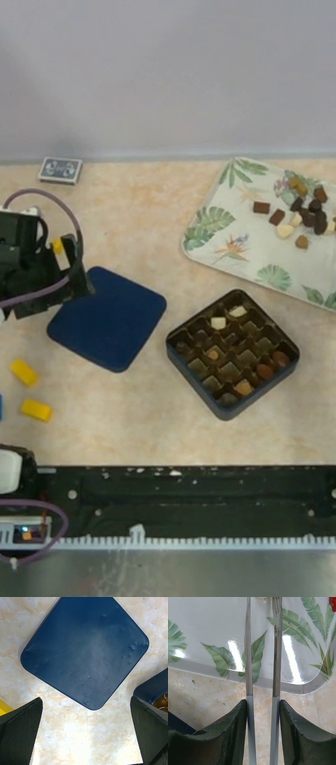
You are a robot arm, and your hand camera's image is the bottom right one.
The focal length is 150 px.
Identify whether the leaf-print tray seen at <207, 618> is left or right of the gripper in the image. Hmm, left.
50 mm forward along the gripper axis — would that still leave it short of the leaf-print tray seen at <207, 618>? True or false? True
